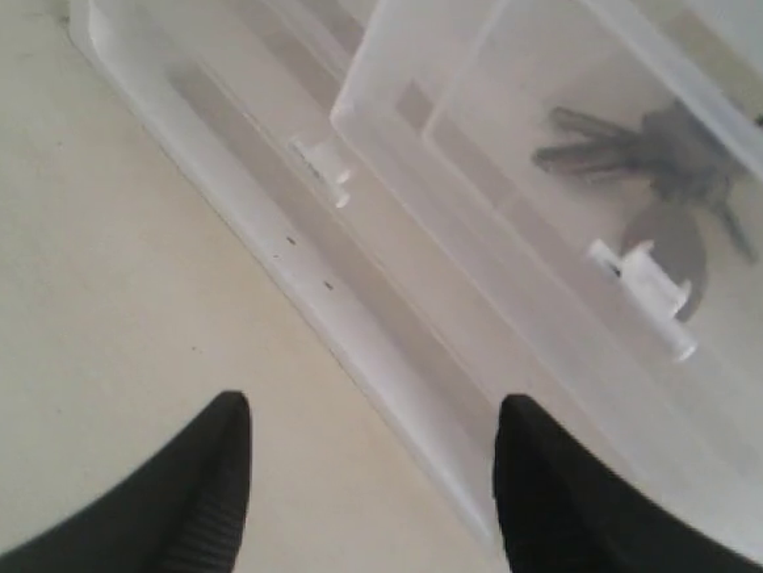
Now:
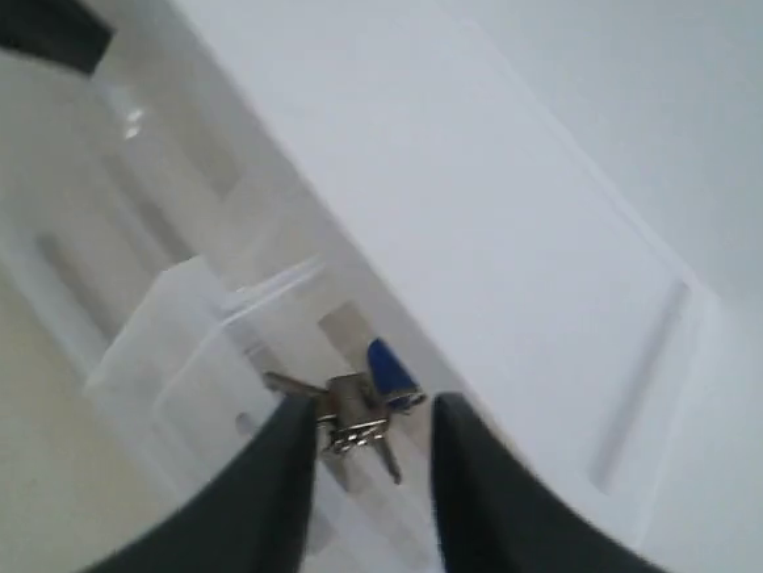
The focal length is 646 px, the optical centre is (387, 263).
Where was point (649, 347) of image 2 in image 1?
out of view
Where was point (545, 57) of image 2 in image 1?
out of view
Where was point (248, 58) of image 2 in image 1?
out of view
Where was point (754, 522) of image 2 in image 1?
out of view
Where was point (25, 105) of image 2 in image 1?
out of view
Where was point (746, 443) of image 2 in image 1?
out of view
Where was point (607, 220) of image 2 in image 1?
out of view
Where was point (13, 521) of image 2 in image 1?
[165, 396]
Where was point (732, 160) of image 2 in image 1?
out of view
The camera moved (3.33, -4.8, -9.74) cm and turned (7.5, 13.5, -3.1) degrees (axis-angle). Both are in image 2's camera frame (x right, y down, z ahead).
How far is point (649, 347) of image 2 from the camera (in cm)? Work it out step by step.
In image 1: out of view, so can't triangulate
Depth ~ 31.4 cm
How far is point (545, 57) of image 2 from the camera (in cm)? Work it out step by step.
In image 1: out of view, so can't triangulate
Depth ~ 40.3 cm
